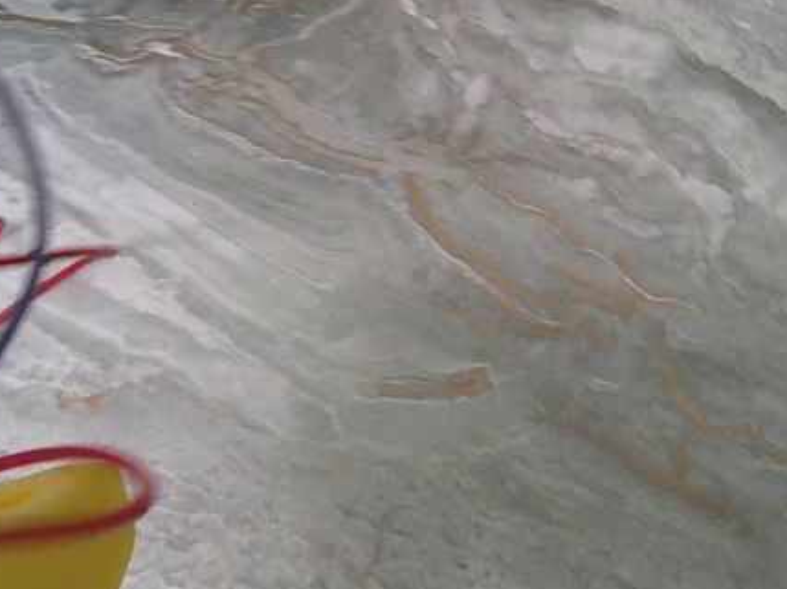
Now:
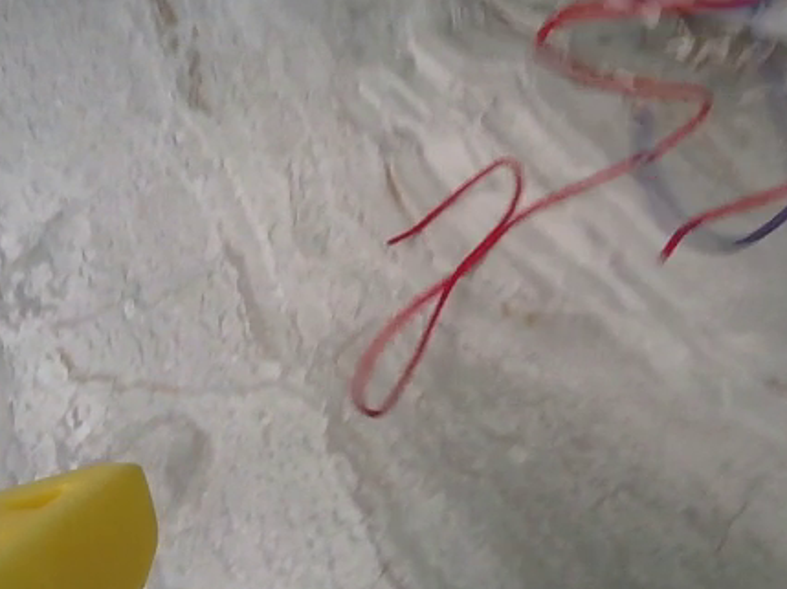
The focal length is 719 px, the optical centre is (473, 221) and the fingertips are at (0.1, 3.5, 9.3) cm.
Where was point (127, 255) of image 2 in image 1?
out of view
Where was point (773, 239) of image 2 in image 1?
[360, 207]
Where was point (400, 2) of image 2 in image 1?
out of view
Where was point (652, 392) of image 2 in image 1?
[252, 447]
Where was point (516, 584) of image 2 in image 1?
out of view
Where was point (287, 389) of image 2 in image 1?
out of view
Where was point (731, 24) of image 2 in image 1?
out of view
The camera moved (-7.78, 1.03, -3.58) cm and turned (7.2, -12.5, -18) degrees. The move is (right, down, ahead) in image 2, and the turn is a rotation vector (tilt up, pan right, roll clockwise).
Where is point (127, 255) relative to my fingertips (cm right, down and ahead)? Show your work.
In image 1: out of view, so can't triangulate
Depth ~ 23.9 cm
Right of the camera = (x - centre x) * depth / focal length = (127 - 473) * 23.9 / 719 = -11.5 cm
Down from the camera = (y - centre y) * depth / focal length = (255 - 221) * 23.9 / 719 = 1.1 cm
From the fingertips = (right, down, depth) - fingertips = (-11.5, 1.1, 23.9) - (0.1, 3.5, 9.3) = (-11.6, -2.4, 14.6) cm
Would closing now pinch that exact spot? no
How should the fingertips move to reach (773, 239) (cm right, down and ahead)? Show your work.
In image 1: (360, 207)
Lens distortion: small
With the camera's turn undone = (360, 207) rotated by (-7.2, 12.5, 18) degrees = (511, 287)
Shift in x = 511 - 773 = -262 px
Pixels from centre = 511 - 473 = 38 px
Depth = (focal length * move right - pixels from centre * move ahead) / shift = (719 * (-7.78) - 38 * (-3.58)) / (-262) = (-5593.82 - (-136.04)) / (-262) = -5457.78 / (-262) = 20.8 cm
Right of the camera = (x - centre x) * depth / focal length = (773 - 473) * 20.8 / 719 = 8.7 cm
Down from the camera = (y - centre y) * depth / focal length = (239 - 221) * 20.8 / 719 = 0.5 cm
From the fingertips = (right, down, depth) - fingertips = (8.7, 0.5, 20.8) - (0.1, 3.5, 9.3) = (8.6, -3.0, 11.5) cm
Would closing now pinch that exact spot? no
